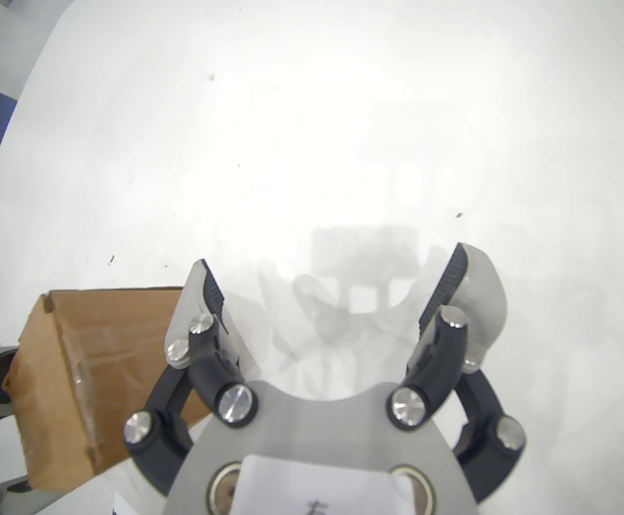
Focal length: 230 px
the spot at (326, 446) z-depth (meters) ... 0.050
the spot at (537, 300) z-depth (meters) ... 0.127
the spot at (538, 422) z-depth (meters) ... 0.118
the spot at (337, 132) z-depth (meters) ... 0.174
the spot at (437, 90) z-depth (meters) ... 0.158
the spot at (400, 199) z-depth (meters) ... 0.155
